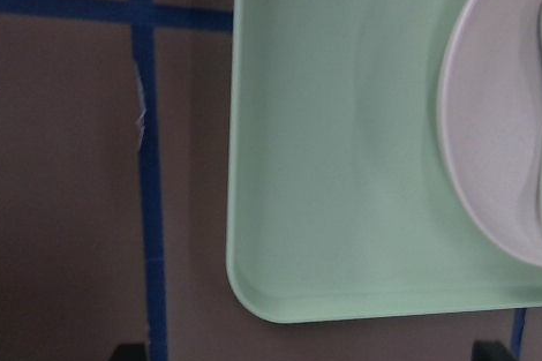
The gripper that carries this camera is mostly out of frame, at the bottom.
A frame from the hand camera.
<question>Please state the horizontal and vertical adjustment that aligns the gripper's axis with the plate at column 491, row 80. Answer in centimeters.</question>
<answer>right by 10.8 / up by 8.8</answer>
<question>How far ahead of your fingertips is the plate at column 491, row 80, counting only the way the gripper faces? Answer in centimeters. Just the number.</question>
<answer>16.2</answer>
